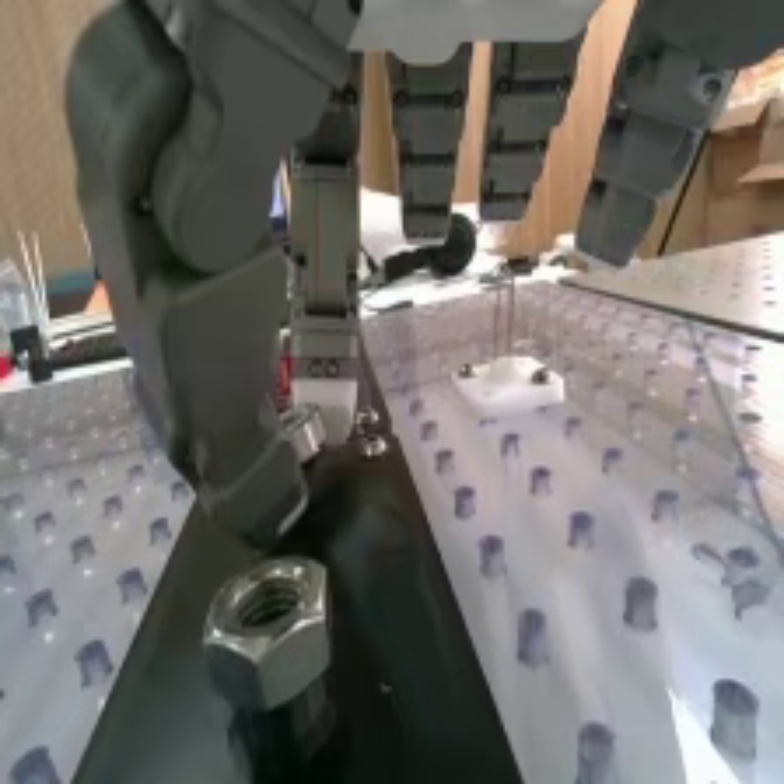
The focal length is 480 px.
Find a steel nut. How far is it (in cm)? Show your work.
Location: (267, 631)
Edge pixels: (204, 633), (327, 633)
Size in the image = 327 - 204 = 123 px
True size: about 1.8 cm
Distance = focal length * true size / size in the image = 480 * 1.8 / 123 = 7.0 cm
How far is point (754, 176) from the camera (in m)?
2.43
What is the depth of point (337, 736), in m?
0.08
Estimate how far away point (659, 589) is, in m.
0.10
